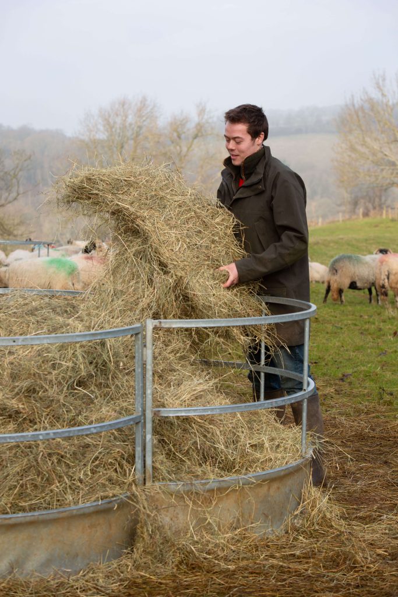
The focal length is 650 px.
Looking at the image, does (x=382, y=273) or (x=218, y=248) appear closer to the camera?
(x=218, y=248)

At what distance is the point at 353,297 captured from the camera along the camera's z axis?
1628cm

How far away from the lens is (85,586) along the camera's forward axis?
2.90m

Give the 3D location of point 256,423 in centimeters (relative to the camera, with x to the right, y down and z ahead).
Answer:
(35, 76, 397)

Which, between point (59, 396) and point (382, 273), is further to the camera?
point (382, 273)

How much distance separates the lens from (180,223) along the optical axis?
4.04 meters

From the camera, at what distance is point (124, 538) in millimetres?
3148

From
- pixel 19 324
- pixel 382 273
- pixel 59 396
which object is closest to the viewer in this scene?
pixel 59 396

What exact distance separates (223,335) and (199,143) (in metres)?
39.3

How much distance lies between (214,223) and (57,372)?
148 cm

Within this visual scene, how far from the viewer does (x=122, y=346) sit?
151 inches

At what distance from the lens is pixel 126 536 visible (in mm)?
3160

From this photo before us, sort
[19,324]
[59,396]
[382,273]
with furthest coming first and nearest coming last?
[382,273] > [19,324] > [59,396]

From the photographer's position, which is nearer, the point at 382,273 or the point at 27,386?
the point at 27,386

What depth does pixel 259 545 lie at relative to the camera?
130 inches

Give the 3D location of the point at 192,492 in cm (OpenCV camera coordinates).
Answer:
(-3, 96, 322)

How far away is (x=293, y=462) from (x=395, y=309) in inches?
431

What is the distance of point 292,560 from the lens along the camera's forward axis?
320cm

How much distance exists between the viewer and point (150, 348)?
3.19 meters

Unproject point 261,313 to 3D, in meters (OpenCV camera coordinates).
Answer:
(0.43, 0.10, 4.39)

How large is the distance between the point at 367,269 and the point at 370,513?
11480 mm

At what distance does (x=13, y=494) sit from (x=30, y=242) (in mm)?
4812

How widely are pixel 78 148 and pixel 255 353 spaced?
139 feet
